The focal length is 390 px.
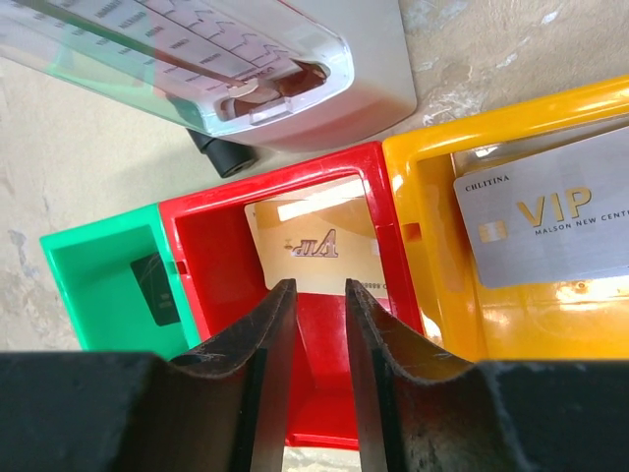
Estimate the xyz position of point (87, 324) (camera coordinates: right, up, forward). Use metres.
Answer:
(-0.159, -0.056, 0.260)

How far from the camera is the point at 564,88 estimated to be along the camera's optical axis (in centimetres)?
17.3

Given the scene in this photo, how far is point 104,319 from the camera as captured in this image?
270mm

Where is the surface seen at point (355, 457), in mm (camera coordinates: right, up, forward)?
(24, -160, 285)

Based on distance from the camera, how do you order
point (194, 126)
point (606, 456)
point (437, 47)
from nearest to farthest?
point (606, 456) → point (194, 126) → point (437, 47)

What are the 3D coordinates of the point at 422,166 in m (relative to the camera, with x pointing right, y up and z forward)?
(0.036, 0.027, 0.139)

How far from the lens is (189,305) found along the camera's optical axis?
203mm

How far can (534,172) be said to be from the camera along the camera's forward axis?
6.22 inches

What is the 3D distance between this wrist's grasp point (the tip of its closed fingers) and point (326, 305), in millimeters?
109

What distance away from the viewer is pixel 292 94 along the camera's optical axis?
0.514ft

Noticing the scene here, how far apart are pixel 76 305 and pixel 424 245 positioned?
236 mm

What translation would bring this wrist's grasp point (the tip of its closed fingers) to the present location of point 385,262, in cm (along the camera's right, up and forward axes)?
(2.6, 1.0, 0.0)

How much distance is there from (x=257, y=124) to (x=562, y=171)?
127mm

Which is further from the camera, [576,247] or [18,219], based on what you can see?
[18,219]

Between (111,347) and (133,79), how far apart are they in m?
0.209

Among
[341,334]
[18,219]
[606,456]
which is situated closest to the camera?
[606,456]

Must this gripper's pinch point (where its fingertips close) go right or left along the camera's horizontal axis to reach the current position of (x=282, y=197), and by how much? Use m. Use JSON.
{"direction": "left", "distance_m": 0.020}

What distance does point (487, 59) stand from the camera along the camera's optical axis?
18.2cm

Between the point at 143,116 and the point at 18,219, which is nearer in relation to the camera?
the point at 143,116

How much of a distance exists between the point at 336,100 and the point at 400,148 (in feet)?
0.125

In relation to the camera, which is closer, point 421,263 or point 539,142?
point 421,263

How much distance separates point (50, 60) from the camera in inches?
4.36

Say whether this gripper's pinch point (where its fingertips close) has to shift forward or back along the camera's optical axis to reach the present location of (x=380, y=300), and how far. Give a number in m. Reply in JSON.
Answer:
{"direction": "forward", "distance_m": 0.055}

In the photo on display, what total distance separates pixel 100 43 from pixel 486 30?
16.2 centimetres

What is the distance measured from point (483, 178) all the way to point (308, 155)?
0.106 meters

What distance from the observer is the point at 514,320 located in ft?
0.659

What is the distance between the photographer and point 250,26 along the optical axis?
11.6cm
